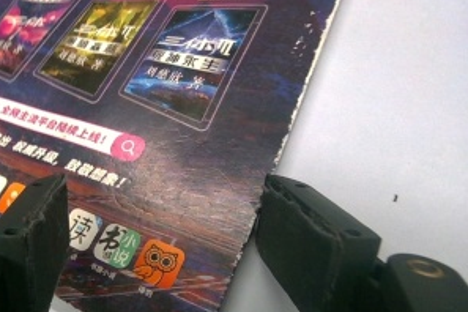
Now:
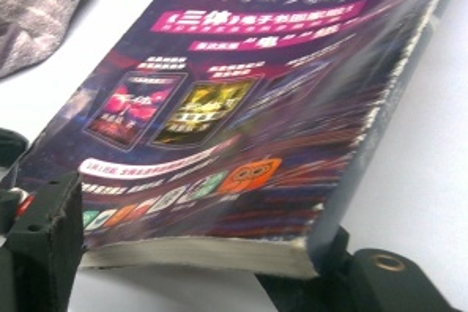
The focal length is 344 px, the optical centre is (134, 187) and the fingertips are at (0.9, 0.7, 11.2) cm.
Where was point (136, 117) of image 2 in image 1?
[25, 41]
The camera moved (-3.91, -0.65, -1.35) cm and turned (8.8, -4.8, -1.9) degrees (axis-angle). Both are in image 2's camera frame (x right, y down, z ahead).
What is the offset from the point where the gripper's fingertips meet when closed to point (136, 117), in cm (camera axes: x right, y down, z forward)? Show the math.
In image 1: (25, 41)
Lens distortion: small
Corrected for the turn = (25, 41) rotated by (-8.8, 4.8, 1.9) degrees = (64, 100)
Shift in x = 64 - 136 = -72 px
Pixels from centre = 64 - 134 = -70 px
Depth = (focal length × move right - pixels from centre × move ahead) / shift = (344 × (-3.91) - (-70) × (-1.35)) / (-72) = (-1345.04 - 94.5) / (-72) = -1439.54 / (-72) = 20.0 cm
Right of the camera = (x - centre x) × depth / focal length = (136 - 134) × 20.0 / 344 = 0.1 cm
Down from the camera = (y - centre y) × depth / focal length = (117 - 187) × 20.0 / 344 = -4.1 cm
From the fingertips = (right, down, depth) - fingertips = (0.1, -4.1, 20.0) - (0.9, 0.7, 11.2) = (-0.8, -4.8, 8.8) cm
Between the fingers? no
